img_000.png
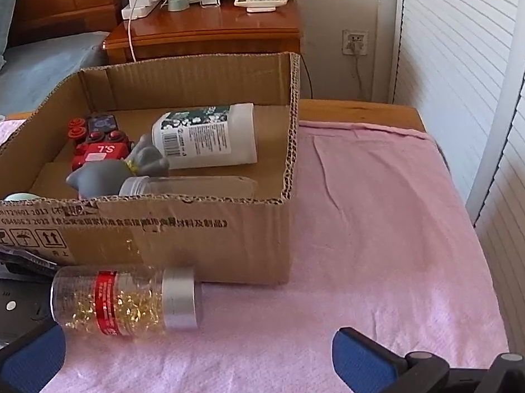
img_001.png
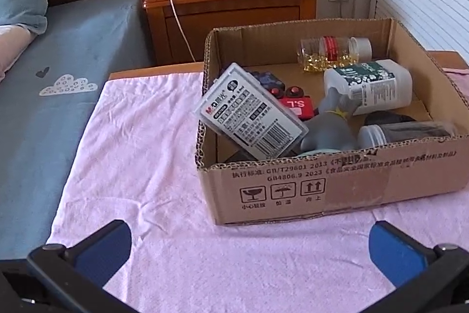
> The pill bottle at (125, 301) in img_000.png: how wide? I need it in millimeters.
42 millimetres
